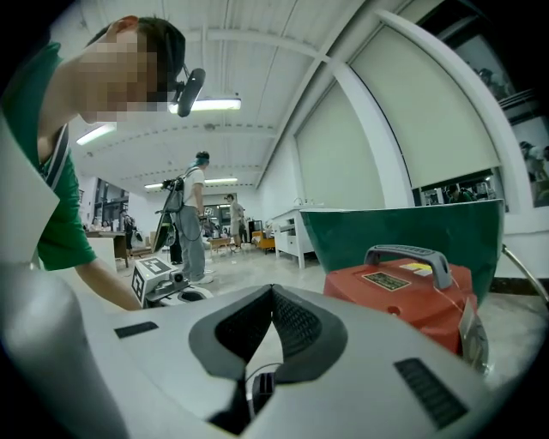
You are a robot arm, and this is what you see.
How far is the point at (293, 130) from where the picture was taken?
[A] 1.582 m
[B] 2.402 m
[B] 2.402 m
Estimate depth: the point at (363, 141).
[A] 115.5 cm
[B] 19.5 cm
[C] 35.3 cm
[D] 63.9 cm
[A] 115.5 cm
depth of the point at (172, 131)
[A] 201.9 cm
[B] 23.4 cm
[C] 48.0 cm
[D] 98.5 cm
[A] 201.9 cm
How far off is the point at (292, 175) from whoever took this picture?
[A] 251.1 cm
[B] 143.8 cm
[A] 251.1 cm
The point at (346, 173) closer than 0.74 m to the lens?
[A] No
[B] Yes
[A] No
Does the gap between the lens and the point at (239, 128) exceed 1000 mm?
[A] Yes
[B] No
[A] Yes
